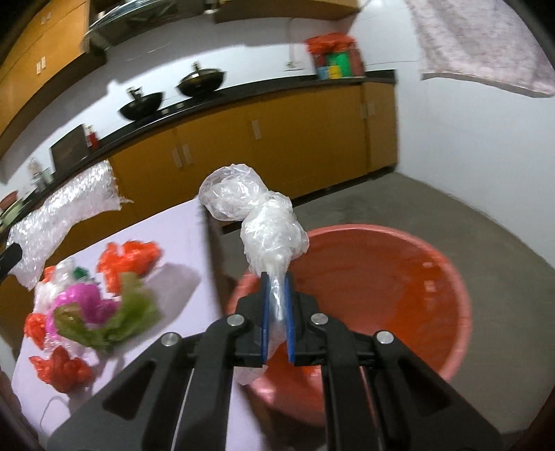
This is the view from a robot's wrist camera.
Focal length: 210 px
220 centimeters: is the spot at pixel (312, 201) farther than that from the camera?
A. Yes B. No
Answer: B
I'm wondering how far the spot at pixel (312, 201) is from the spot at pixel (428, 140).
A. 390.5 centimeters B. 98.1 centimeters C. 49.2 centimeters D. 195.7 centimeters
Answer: B
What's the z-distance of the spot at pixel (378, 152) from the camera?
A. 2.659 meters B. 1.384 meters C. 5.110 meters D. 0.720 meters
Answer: B
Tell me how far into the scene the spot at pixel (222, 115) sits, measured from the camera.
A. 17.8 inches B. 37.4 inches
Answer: B
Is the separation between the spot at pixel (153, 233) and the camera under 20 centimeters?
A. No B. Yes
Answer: A
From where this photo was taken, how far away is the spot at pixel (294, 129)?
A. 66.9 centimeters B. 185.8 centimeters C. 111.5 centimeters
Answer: C
